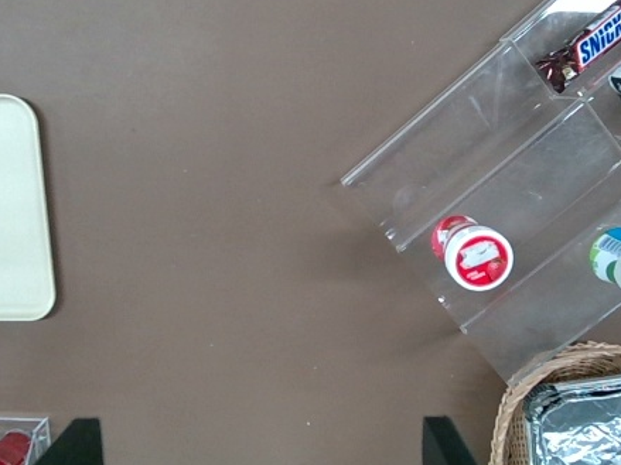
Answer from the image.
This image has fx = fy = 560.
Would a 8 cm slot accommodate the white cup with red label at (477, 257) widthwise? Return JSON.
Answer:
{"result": true}
